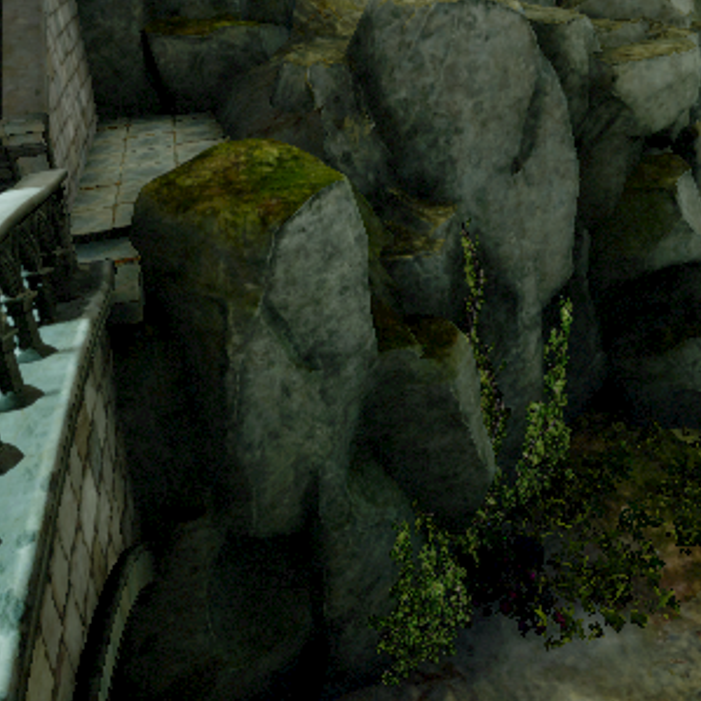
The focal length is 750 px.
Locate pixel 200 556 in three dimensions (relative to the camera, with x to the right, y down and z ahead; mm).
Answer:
(-1588, 2092, 8458)

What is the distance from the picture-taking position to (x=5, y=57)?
8.61 meters

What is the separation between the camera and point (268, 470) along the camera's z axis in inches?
329

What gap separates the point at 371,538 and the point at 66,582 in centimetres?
530

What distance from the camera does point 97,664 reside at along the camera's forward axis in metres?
4.99

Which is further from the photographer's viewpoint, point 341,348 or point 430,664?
point 430,664

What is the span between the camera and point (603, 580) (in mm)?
11723

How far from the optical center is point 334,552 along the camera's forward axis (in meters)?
9.34

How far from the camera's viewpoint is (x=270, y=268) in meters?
7.71

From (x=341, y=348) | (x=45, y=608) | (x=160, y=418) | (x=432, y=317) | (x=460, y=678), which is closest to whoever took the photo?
(x=45, y=608)

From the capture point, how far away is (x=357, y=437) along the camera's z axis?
31.8ft

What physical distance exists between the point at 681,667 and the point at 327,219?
308 inches

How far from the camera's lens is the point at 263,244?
764 centimetres

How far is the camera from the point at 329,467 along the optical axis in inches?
352

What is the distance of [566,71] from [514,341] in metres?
4.28

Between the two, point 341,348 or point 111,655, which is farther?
point 341,348

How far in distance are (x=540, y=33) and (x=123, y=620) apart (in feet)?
31.4

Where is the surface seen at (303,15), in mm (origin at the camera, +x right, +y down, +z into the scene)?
(-979, -7004, 14653)

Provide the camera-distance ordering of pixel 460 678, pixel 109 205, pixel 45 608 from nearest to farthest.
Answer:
1. pixel 45 608
2. pixel 109 205
3. pixel 460 678

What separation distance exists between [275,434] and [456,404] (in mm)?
2611

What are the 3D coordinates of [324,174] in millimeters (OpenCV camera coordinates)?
(-290, -2015, 8229)

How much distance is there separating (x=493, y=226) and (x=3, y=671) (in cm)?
901

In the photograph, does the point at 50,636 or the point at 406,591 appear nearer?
the point at 50,636
